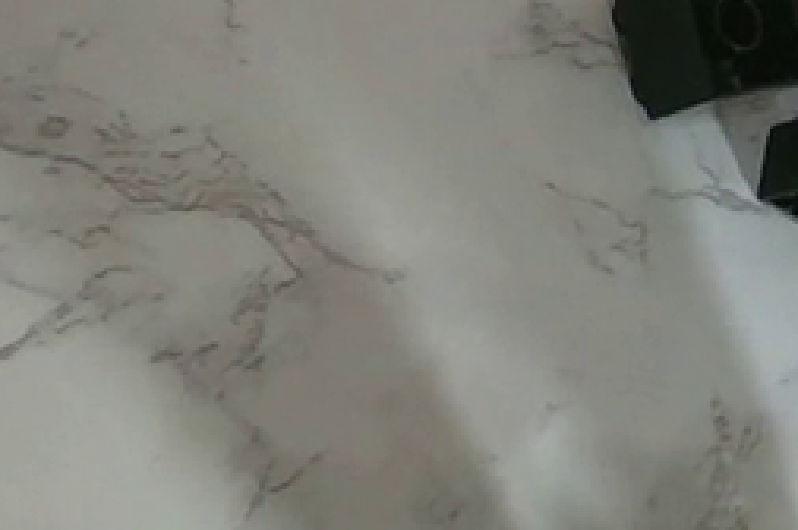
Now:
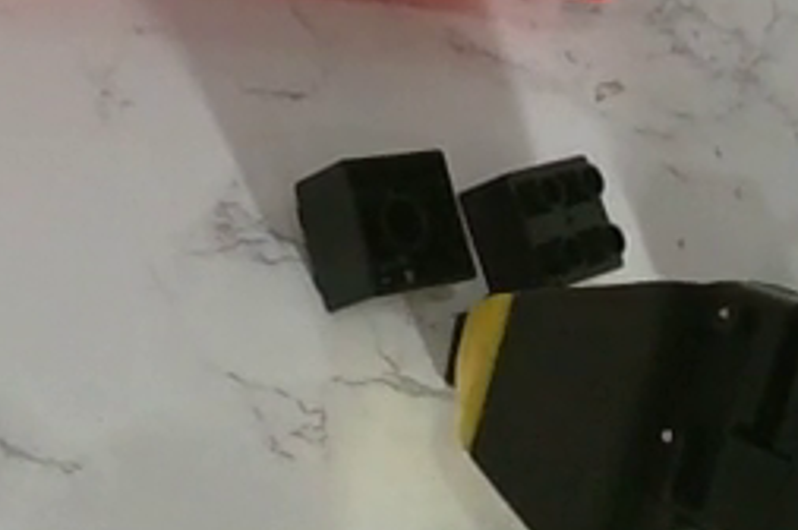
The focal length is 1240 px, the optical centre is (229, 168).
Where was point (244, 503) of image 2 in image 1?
[565, 317]
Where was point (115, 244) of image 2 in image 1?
[427, 46]
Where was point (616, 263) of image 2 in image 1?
out of view
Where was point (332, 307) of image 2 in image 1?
[654, 114]
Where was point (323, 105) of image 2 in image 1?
out of view
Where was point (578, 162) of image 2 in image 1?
out of view
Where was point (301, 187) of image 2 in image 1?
out of view
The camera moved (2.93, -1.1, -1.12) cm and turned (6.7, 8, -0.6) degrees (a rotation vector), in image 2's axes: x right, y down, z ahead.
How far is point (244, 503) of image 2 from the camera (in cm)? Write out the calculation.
Same point in image 1: (565, 317)
Lens distortion: small
Without the rotation = (565, 317) rotated by (-6.7, -8, 0.6) degrees = (387, 463)
Shift in x = 387 - 244 = 143 px
Pixels from centre = 387 - 229 = 158 px
Depth = (focal length × move right - pixels from centre × move ahead) / shift = (1240 × 2.93 - 158 × (-1.12)) / 143 = (3633.2 - (-176.96)) / 143 = 3810.16 / 143 = 26.6 cm
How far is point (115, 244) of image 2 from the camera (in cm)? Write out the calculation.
Same point in image 1: (427, 46)
Lens distortion: small
Without the rotation = (427, 46) rotated by (-6.7, -8, 0.6) degrees = (252, 193)
Shift in x = 252 - 115 = 137 px
Pixels from centre = 252 - 229 = 23 px
Depth = (focal length × move right - pixels from centre × move ahead) / shift = (1240 × 2.93 - 23 × (-1.12)) / 137 = (3633.2 - (-25.76)) / 137 = 3658.96 / 137 = 26.7 cm
